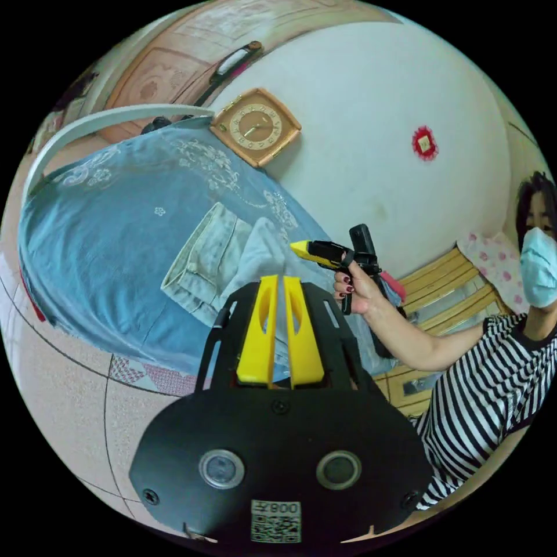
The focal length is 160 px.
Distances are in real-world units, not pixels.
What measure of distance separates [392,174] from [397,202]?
0.935 ft

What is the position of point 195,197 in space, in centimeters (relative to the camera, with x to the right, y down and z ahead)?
(-25.5, -25.2, 40.3)

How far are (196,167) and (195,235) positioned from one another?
341mm

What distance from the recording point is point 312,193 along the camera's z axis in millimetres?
1188

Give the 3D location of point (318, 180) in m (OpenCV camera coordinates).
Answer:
(0.286, -0.797, 1.101)

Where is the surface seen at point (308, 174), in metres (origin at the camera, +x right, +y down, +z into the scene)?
(0.201, -0.822, 1.074)

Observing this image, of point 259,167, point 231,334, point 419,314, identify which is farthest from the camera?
point 419,314

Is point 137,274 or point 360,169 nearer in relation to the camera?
point 137,274

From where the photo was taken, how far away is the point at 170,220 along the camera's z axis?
0.311 m

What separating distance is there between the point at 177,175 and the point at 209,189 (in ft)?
0.391

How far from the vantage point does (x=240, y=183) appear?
2.141 feet

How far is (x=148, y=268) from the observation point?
240 millimetres

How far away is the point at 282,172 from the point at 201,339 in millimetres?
1227

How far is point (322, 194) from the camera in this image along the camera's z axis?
1.193 m

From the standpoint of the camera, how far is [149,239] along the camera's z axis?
25.5cm

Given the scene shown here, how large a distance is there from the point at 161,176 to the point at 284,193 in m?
0.897

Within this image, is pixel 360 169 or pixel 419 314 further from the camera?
pixel 419 314

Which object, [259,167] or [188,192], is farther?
[259,167]

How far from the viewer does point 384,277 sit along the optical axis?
159.1 centimetres

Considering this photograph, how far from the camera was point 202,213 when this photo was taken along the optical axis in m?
0.401

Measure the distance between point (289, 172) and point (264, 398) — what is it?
52.44 inches

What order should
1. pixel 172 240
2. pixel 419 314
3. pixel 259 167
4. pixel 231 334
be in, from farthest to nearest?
1. pixel 419 314
2. pixel 259 167
3. pixel 172 240
4. pixel 231 334

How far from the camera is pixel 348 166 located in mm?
1000
